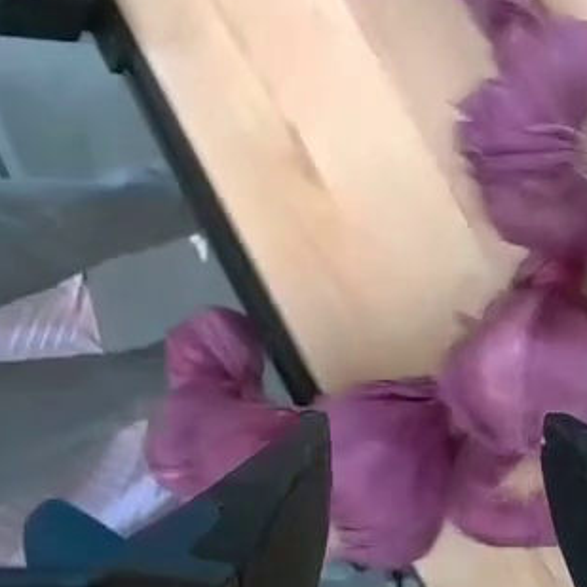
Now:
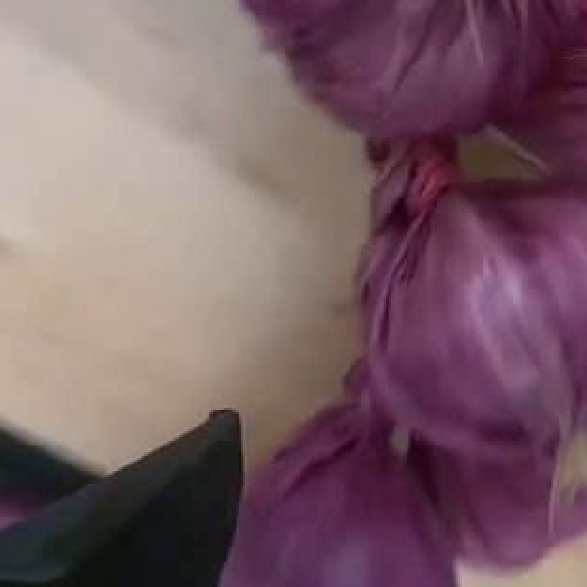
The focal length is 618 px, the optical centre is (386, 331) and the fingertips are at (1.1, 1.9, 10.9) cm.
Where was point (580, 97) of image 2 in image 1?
out of view
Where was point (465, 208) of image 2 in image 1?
[537, 298]
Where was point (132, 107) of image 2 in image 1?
[425, 145]
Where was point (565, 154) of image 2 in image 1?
out of view
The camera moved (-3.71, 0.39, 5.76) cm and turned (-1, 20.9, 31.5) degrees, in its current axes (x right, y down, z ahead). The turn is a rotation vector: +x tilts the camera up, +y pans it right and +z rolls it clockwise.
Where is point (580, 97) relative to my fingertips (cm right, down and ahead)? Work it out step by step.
Same point in image 1: out of view, so can't triangulate
Depth by eye: about 9.1 cm
Right of the camera = (x - centre x) * depth / focal length = (580 - 386) * 9.1 / 618 = 2.9 cm
Down from the camera = (y - centre y) * depth / focal length = (97 - 331) * 9.1 / 618 = -3.4 cm
Offset = (right, down, depth) - fingertips = (2.9, -3.4, 9.1) - (1.1, 1.9, 10.9) = (1.8, -5.3, -1.8) cm
Would the fingertips close on that exact spot? no
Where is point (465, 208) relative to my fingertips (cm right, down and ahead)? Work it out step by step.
Same point in image 1: (537, 298)
Lens distortion: small
With the camera's turn undone = (537, 298) rotated by (1, -20.9, -31.5) degrees = (278, 276)
Shift in x = 278 - 465 = -187 px
Pixels from centre = 278 - 386 = -108 px
Depth = (focal length * move right - pixels from centre * move ahead) / shift = (618 * (-3.71) - (-108) * 5.76) / (-187) = (-2292.78 - (-622.08)) / (-187) = -1670.7 / (-187) = 8.9 cm
Right of the camera = (x - centre x) * depth / focal length = (465 - 386) * 8.9 / 618 = 1.1 cm
Down from the camera = (y - centre y) * depth / focal length = (208 - 331) * 8.9 / 618 = -1.8 cm
Offset = (right, down, depth) - fingertips = (1.1, -1.8, 8.9) - (1.1, 1.9, 10.9) = (0.0, -3.7, -2.0) cm
Would the fingertips close on that exact spot? no
